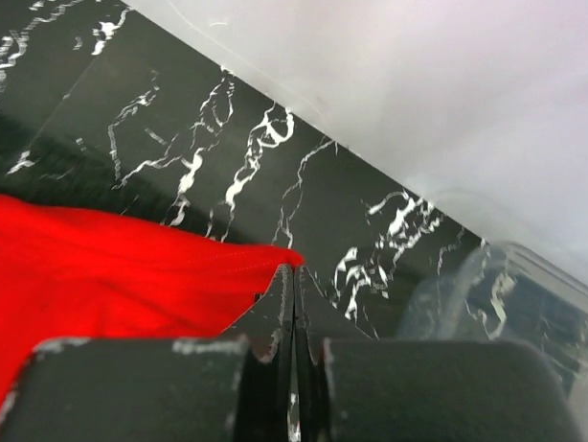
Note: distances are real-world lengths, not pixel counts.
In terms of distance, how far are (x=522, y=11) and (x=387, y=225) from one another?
7.44 inches

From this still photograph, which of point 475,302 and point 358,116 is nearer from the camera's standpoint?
point 358,116

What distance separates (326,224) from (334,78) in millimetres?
110

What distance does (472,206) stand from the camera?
1.009 ft

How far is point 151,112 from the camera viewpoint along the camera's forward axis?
0.867 feet

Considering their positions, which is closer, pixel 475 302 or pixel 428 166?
pixel 428 166

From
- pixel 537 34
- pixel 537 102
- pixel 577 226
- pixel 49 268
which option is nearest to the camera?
pixel 537 34

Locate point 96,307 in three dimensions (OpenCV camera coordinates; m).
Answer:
(-0.125, 0.055, 0.237)

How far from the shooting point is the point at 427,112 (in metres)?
0.230

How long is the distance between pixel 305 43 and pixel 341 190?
4.66 inches

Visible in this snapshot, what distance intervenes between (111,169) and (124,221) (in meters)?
0.042

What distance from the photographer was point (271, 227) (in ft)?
0.931

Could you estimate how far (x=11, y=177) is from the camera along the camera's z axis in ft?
0.769

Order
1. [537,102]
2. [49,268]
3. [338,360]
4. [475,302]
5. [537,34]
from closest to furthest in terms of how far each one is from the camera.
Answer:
[338,360]
[537,34]
[537,102]
[49,268]
[475,302]

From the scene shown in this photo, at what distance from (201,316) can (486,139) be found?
0.702 ft

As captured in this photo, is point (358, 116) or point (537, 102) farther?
point (358, 116)

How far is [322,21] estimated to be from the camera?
0.665ft

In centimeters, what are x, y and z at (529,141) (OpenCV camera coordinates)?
(13.5, -4.6, 21.2)

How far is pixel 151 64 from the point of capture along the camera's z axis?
0.877ft

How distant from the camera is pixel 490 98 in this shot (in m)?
0.196

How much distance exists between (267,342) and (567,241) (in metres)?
0.306

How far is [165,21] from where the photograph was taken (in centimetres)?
26.5

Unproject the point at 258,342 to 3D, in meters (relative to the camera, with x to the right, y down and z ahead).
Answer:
(-0.007, 0.025, 0.076)
